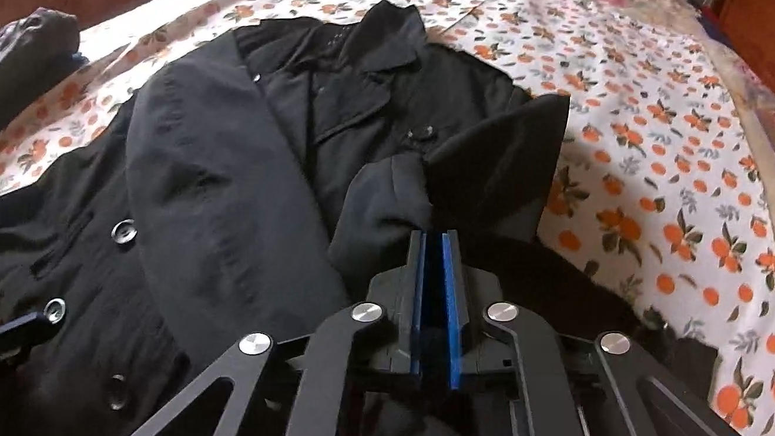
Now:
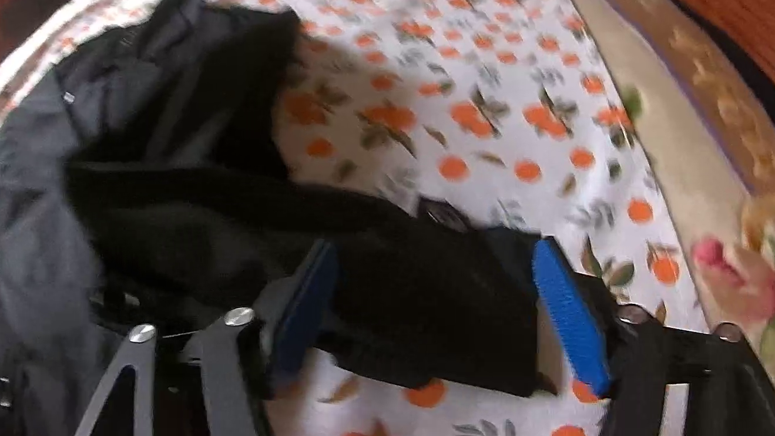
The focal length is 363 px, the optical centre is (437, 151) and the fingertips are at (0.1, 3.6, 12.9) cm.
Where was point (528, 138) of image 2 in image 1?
[713, 268]
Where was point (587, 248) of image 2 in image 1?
[738, 367]
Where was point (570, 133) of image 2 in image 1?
[740, 269]
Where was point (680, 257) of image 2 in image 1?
out of view
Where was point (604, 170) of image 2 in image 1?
[758, 306]
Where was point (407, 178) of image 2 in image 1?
[635, 285]
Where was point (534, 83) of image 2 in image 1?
[720, 217]
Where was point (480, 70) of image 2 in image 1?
[682, 194]
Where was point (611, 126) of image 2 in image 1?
[767, 268]
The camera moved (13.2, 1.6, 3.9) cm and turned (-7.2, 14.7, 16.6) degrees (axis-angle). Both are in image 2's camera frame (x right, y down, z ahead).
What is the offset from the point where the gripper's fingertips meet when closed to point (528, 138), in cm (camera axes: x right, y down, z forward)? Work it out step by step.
Same point in image 1: (713, 268)
Lens distortion: too large to triangulate
Depth: about 29.0 cm
Right of the camera = (x - centre x) * depth / focal length = (528 - 437) * 29.0 / 363 = 7.3 cm
Down from the camera = (y - centre y) * depth / focal length = (138 - 151) * 29.0 / 363 = -1.0 cm
From the fingertips = (right, down, depth) - fingertips = (7.3, -1.0, 29.0) - (0.1, 3.6, 12.9) = (7.2, -4.6, 16.1) cm
Between the fingers? no
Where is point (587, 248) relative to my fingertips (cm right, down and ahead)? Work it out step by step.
Same point in image 1: (738, 367)
Lens distortion: too large to triangulate
Depth: about 21.9 cm
Right of the camera: about 9.9 cm
Down from the camera: about 6.4 cm
From the fingertips = (right, down, depth) - fingertips = (9.9, 6.4, 21.9) - (0.1, 3.6, 12.9) = (9.8, 2.8, 9.0) cm
Between the fingers? no
